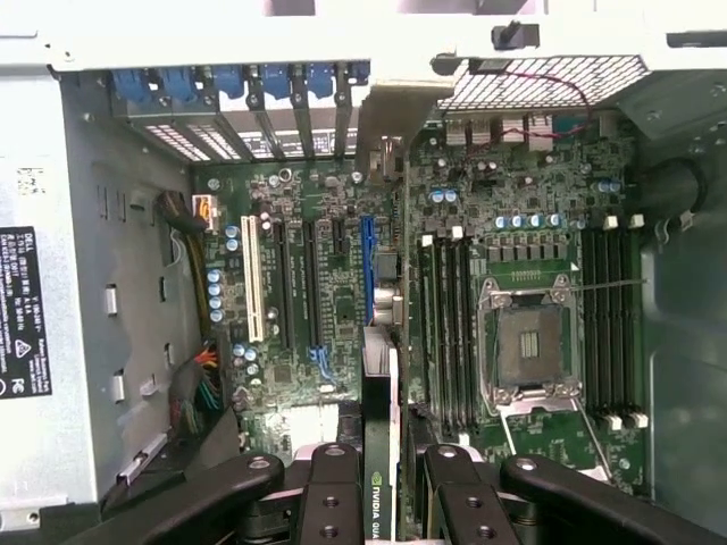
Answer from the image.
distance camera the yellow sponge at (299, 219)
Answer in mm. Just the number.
Yellow sponge not visible
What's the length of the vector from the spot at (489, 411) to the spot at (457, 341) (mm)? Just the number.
59
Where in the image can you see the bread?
Not found
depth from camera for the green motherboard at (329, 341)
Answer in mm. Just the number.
321
